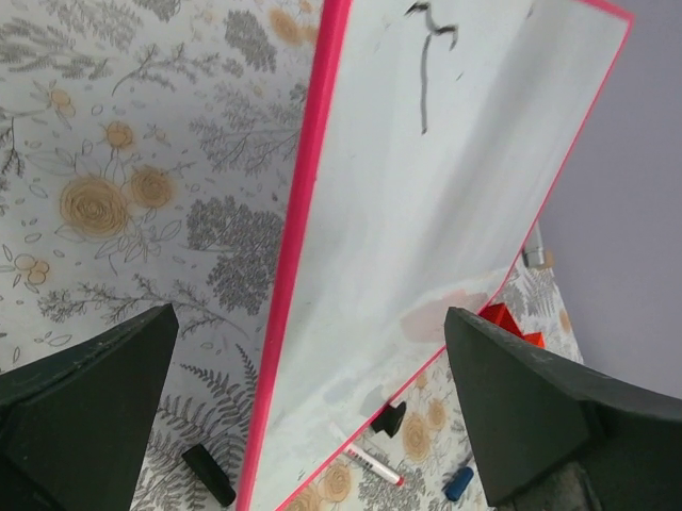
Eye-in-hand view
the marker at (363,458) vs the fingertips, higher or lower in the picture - Lower
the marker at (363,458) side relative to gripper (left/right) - Right
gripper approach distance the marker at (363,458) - 1.1 inches
